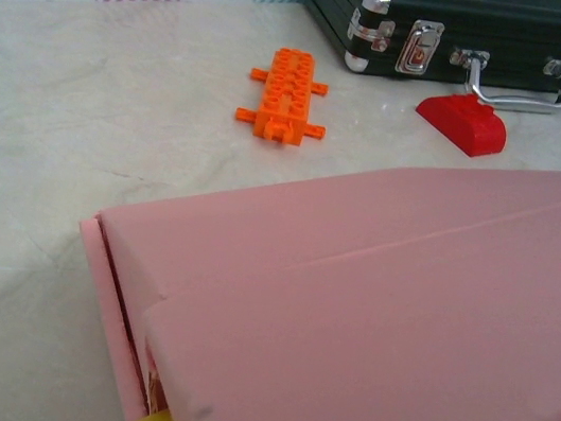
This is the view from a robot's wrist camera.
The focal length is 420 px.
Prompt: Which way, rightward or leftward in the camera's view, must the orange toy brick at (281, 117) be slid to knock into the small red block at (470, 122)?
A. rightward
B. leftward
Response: A. rightward

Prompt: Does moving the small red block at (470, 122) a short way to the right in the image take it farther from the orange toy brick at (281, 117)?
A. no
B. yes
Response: B. yes

